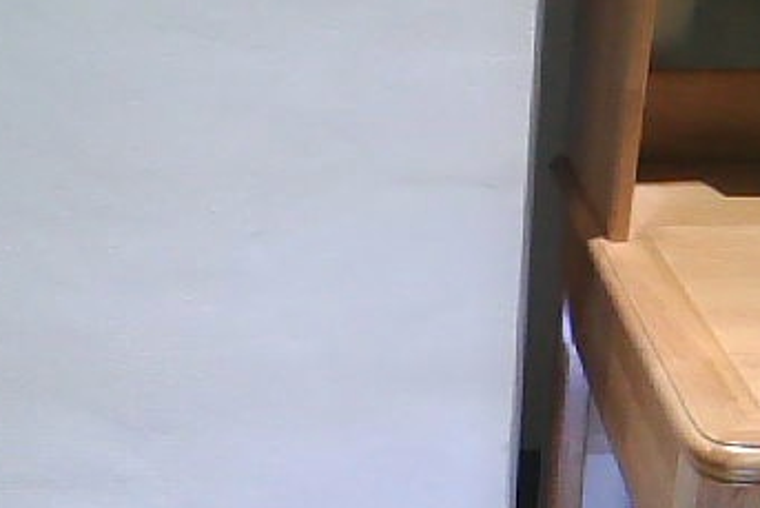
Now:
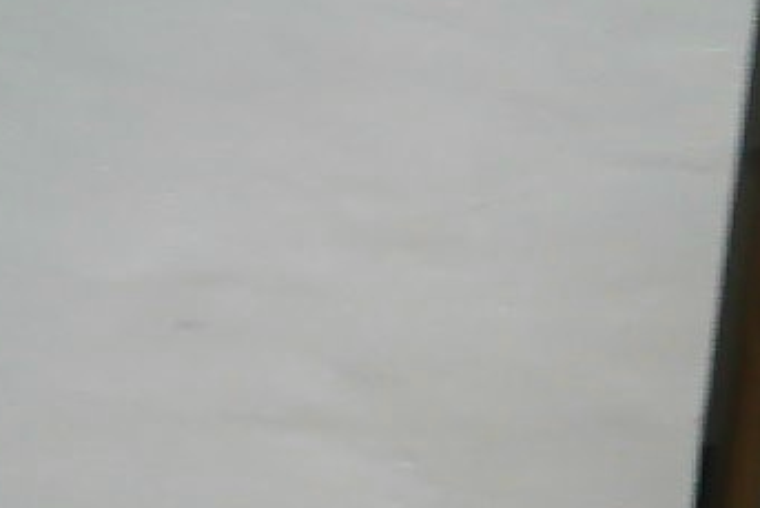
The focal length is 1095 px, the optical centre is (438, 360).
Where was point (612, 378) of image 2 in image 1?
[415, 406]
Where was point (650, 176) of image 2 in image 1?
[439, 192]
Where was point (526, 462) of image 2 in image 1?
[330, 499]
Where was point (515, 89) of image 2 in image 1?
[286, 103]
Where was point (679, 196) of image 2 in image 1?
[470, 212]
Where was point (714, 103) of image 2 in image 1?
[500, 114]
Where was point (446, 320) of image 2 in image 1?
[232, 354]
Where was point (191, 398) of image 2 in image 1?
out of view
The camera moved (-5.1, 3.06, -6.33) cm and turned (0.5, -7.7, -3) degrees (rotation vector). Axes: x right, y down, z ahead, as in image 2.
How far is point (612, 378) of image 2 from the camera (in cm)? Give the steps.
Same point in image 1: (415, 406)
Lens distortion: small
With the camera's turn undone = (415, 406) rotated by (-0.5, 7.7, 3) degrees = (560, 418)
Parallax in x = 560 − 612 = -52 px
Pixels from centre = 560 − 438 = 122 px
Depth = (focal length × move right − pixels from centre × move ahead) ÷ parallax = (1095 × (-5.1) − 122 × (-6.33)) ÷ (-52) = (-5584.5 − (-772.26)) ÷ (-52) = -4812.24 ÷ (-52) = 92.5 cm
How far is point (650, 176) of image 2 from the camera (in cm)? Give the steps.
Same point in image 1: (439, 192)
Lens distortion: small
With the camera's turn undone = (439, 192) rotated by (-0.5, 7.7, 3) degrees = (596, 204)
Parallax in x = 596 − 650 = -54 px
Pixels from centre = 596 − 438 = 158 px
Depth = (focal length × move right − pixels from centre × move ahead) ÷ parallax = (1095 × (-5.1) − 158 × (-6.33)) ÷ (-54) = (-5584.5 − (-1000.14)) ÷ (-54) = -4584.36 ÷ (-54) = 84.9 cm
